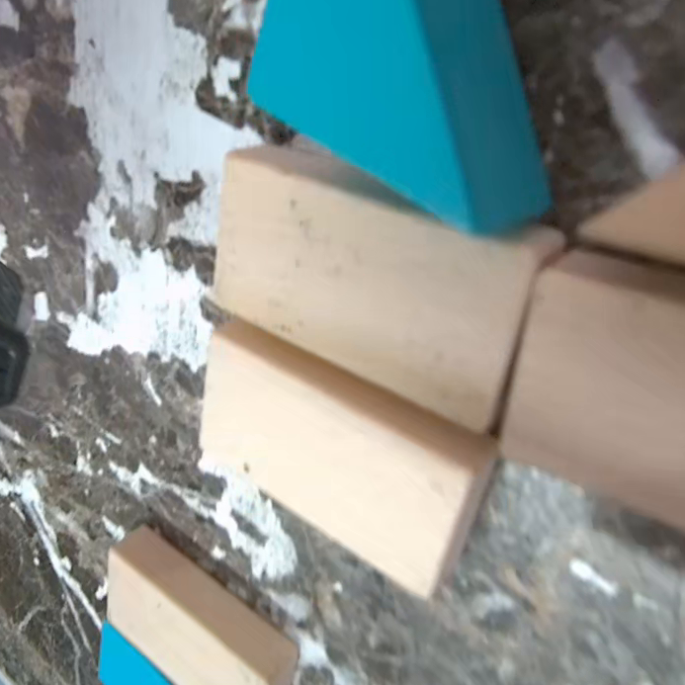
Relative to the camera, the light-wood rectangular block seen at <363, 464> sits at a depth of 4.9 inches.
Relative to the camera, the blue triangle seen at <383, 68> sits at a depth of 3.3 inches.
